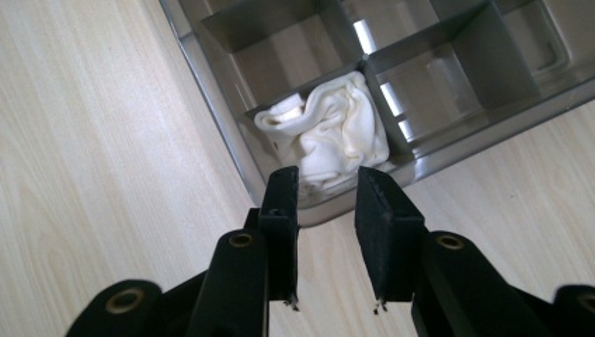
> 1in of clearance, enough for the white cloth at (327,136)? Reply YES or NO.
NO
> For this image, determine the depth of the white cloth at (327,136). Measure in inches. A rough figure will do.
7
